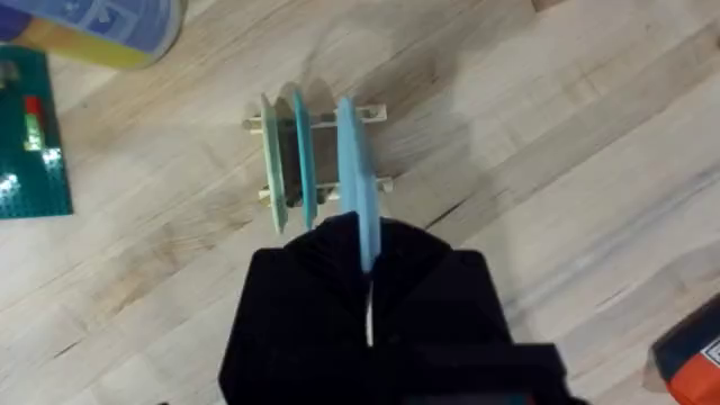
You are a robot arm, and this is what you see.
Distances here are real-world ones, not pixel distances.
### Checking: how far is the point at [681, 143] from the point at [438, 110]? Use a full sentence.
Measured in 3D, the distance from the point at [681, 143] to the point at [438, 110] is 9.5 inches.

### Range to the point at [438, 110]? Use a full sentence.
The estimated depth of the point at [438, 110] from the camera is 15.4 inches.

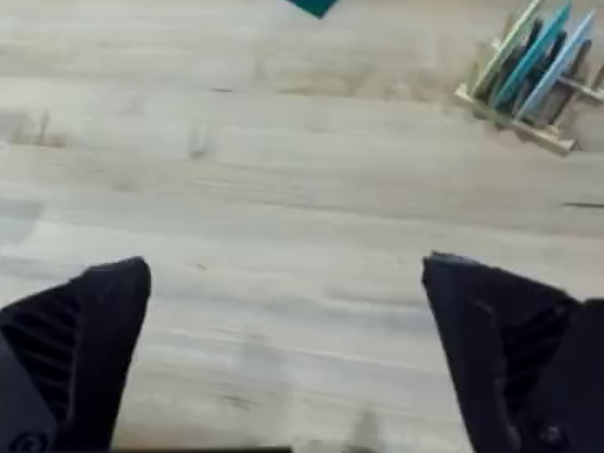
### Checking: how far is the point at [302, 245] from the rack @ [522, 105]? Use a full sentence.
Measured in 3D, the distance from the point at [302, 245] to the rack @ [522, 105] is 9.9 inches.

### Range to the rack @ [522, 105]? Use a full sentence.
The estimated depth of the rack @ [522, 105] from the camera is 23.0 inches.

